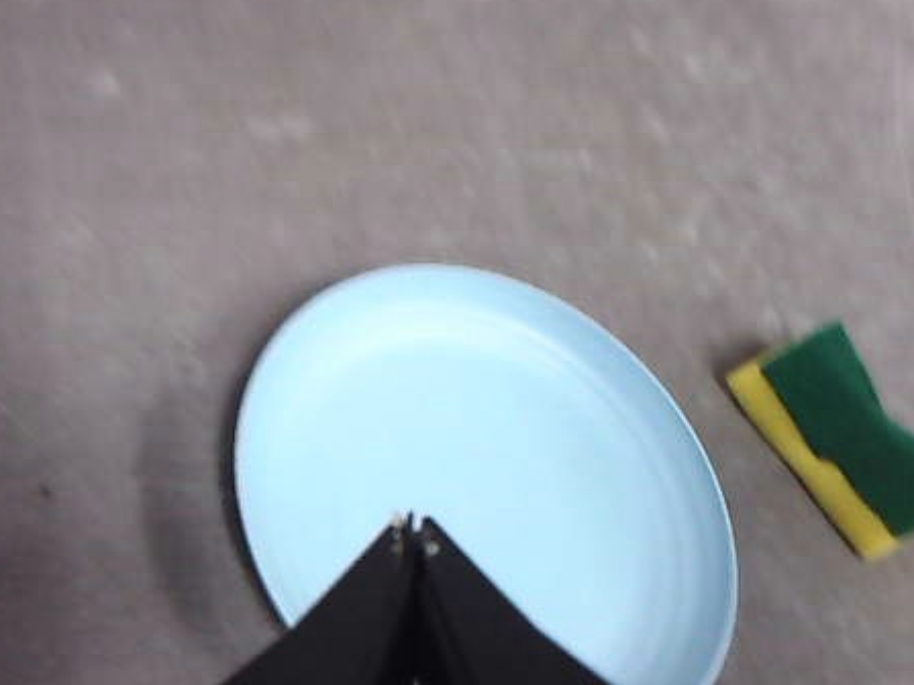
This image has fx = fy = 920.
The fingertips would come level with the sponge after a forward move of 28.1 centimeters.
The plate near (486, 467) appears at a camera distance of 37.4 centimeters.
Relative to the jaws, the side-to-side position of the sponge is 20.3 centimeters to the right.
Measured left/right from the fingertips, the plate sits 3.0 centimeters to the right.
